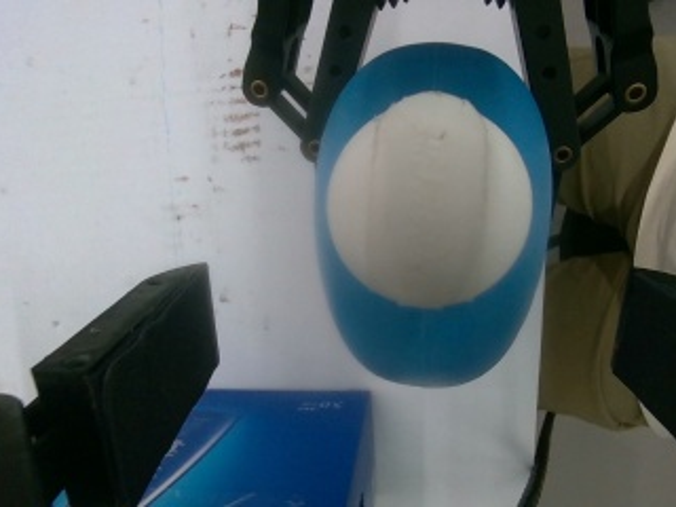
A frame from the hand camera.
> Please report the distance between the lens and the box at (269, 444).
0.300 m.
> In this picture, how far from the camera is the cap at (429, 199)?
0.078 m.
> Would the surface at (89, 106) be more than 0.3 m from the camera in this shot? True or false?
True.
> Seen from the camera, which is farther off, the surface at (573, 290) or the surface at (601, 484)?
The surface at (601, 484).
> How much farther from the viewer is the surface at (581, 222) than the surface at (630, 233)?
0.084 m.
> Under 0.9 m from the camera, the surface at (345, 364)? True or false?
True.
